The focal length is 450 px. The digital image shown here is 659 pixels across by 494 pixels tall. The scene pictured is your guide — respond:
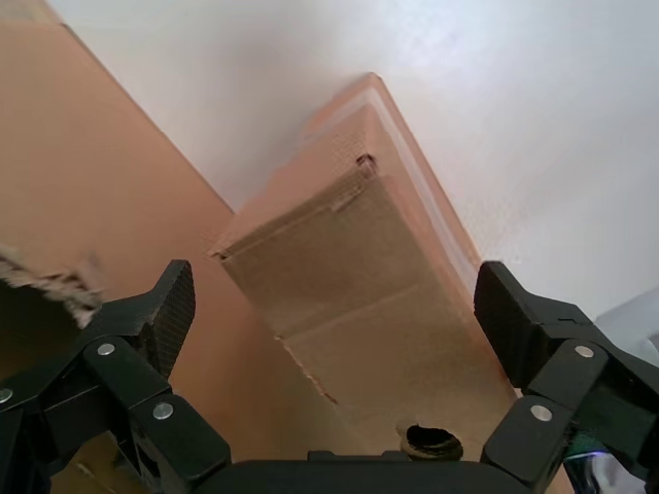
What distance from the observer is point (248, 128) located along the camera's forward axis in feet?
1.05

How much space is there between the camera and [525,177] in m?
0.34

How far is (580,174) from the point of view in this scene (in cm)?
33.6

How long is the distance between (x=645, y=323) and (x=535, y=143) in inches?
8.92

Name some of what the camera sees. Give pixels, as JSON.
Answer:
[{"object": "small box", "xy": [355, 267]}]

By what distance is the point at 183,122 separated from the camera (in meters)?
0.32

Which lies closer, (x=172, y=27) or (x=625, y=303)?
(x=172, y=27)

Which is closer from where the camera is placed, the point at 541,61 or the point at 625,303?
the point at 541,61

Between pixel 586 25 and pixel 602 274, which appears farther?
pixel 602 274

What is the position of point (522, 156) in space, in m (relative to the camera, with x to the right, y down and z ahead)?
(0.138, -0.065, 0.328)

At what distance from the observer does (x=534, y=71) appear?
11.69 inches

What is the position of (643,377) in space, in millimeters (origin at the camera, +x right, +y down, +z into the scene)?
(69, 29, 101)

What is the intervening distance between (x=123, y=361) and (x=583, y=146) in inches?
13.17

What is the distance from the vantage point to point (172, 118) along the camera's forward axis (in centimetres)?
31.7

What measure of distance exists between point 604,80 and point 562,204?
3.58 inches

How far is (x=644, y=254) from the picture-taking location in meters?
0.38

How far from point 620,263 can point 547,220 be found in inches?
3.34

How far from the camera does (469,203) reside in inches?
13.71
